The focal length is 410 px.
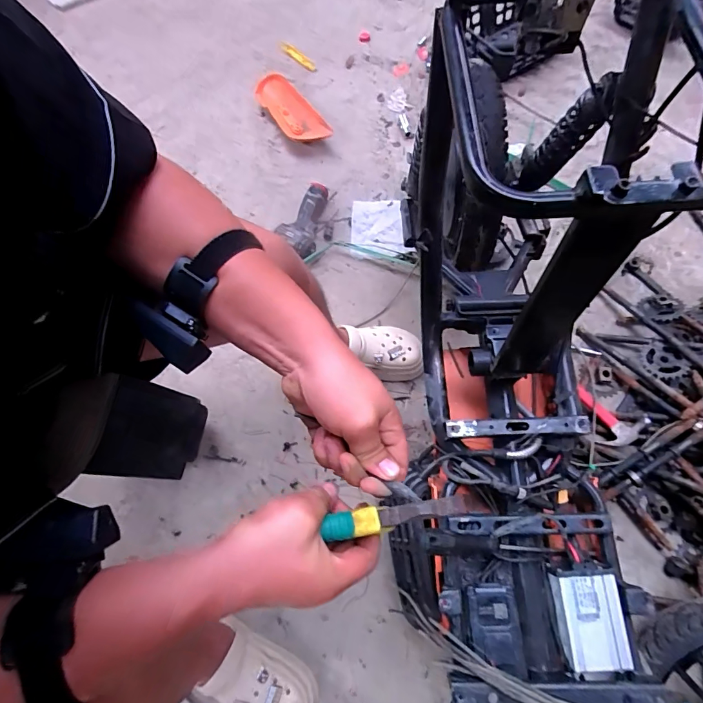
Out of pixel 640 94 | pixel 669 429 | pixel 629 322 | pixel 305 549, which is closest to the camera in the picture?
pixel 305 549

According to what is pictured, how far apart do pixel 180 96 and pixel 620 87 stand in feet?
4.341

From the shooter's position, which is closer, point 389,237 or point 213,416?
point 213,416

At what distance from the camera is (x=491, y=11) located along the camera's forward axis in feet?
3.961

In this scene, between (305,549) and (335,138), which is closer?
(305,549)

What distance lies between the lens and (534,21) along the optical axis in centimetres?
40.5

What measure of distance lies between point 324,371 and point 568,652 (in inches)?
18.49

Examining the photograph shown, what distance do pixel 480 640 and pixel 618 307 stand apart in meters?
0.788

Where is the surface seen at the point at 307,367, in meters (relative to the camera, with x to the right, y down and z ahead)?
(-0.033, 0.013, 0.310)

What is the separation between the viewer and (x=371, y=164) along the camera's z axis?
44.80 inches

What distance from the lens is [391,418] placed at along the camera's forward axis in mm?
317

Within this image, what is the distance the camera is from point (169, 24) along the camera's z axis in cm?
143.6

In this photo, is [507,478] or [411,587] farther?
[411,587]

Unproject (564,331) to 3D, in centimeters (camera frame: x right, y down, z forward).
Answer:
(23.9, -2.3, 45.6)

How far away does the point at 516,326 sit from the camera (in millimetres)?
453

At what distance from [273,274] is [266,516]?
18.6 cm

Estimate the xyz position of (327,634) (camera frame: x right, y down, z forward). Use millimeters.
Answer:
(-43, 519, 747)

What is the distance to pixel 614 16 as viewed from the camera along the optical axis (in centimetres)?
129.5

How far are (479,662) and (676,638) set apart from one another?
0.381 metres

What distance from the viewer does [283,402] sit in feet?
3.004

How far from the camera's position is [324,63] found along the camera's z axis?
1.255m

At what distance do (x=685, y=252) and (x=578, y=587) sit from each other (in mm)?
907

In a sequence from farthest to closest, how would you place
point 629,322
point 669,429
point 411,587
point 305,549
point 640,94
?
point 629,322
point 669,429
point 411,587
point 640,94
point 305,549
